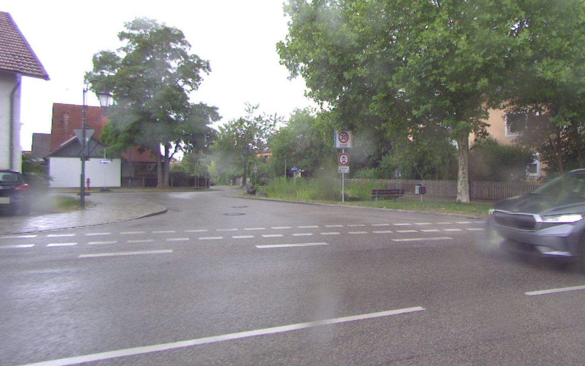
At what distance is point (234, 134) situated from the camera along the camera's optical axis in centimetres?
4266

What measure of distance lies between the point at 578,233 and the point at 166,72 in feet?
115

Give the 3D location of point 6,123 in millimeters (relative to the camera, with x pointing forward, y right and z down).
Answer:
(17046, -11543, -2357)

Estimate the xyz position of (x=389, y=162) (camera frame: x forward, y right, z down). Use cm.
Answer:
(2858, 718, -148)

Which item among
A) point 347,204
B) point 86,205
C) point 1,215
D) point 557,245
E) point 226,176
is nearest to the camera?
point 557,245

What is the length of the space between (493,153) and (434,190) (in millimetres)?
4200

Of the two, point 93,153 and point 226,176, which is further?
point 226,176

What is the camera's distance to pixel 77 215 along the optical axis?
40.0ft

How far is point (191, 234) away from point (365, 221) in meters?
4.61

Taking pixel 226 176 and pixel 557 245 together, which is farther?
pixel 226 176

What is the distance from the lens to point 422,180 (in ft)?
82.6

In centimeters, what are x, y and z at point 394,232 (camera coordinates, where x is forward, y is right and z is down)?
(905, 238, 111)

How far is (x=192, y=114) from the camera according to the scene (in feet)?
116

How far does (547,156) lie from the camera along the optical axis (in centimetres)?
1879

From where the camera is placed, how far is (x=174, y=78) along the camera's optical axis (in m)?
39.0

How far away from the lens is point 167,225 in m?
9.96

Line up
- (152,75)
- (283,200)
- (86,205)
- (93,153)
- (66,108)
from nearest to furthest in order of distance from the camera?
(86,205), (283,200), (152,75), (93,153), (66,108)

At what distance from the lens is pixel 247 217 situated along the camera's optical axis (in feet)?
39.1

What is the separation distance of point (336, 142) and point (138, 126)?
71.5 ft

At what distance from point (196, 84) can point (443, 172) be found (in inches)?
998

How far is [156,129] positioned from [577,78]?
31329 millimetres

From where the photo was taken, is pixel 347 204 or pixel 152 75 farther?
pixel 152 75

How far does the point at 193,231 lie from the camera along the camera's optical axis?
914 cm
